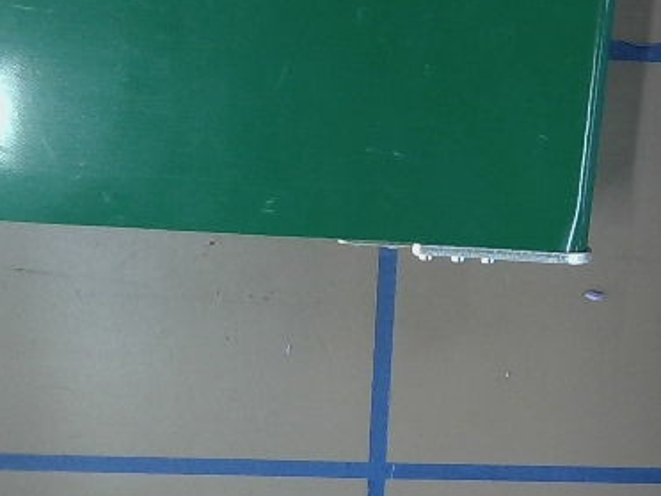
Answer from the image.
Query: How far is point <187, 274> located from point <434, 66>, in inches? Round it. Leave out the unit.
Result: 7
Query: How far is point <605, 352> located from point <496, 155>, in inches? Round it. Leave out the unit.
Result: 6
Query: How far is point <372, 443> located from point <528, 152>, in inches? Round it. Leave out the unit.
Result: 8
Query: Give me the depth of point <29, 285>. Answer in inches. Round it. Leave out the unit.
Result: 18
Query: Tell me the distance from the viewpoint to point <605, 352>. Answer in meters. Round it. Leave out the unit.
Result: 0.44
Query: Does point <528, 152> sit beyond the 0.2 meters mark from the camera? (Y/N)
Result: Y.
